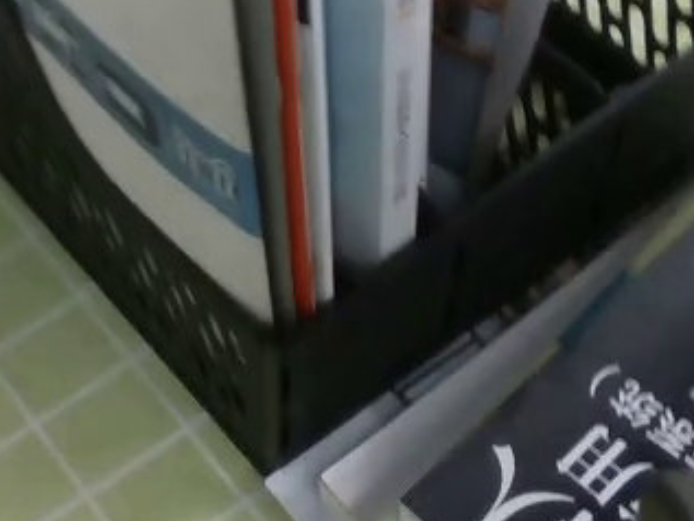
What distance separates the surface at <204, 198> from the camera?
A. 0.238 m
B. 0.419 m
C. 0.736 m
B. 0.419 m
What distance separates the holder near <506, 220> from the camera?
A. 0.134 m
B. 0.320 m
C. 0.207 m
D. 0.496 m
D. 0.496 m
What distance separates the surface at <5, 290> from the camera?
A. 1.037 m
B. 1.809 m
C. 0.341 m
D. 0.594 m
D. 0.594 m
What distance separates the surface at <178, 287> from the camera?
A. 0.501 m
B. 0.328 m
A. 0.501 m
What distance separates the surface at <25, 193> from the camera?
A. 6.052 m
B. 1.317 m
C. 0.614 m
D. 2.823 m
C. 0.614 m
